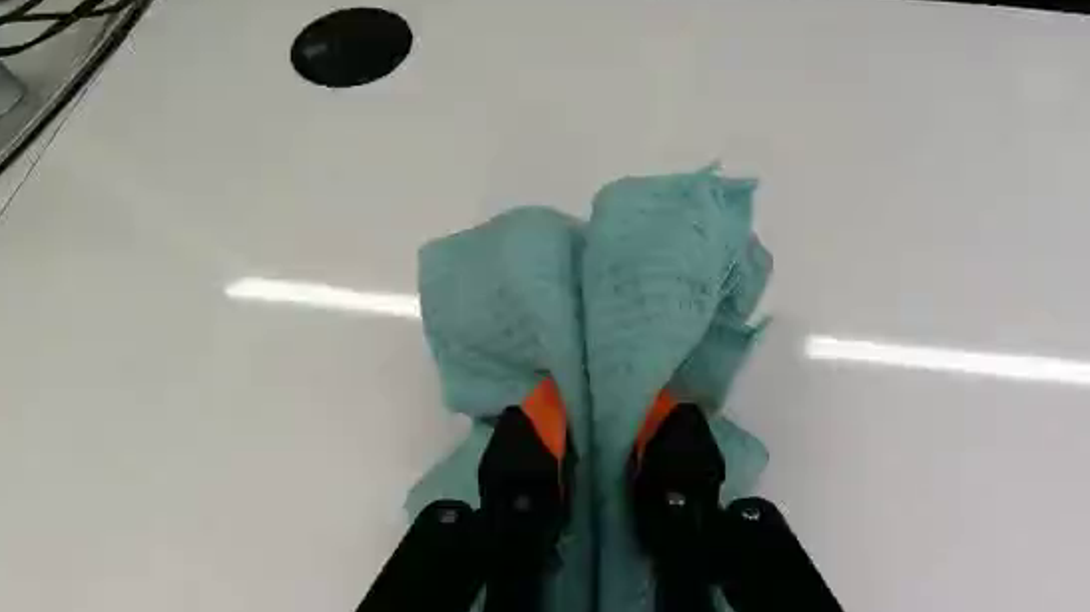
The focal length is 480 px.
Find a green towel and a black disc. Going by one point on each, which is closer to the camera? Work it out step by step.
Green towel: at (624, 304), depth: about 15.5 cm
Black disc: at (349, 48), depth: about 34.9 cm
Depths: 15.5 < 34.9
Closer to the camera: green towel
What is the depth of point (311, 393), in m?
0.238
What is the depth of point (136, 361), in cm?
24.2
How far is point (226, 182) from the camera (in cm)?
29.3
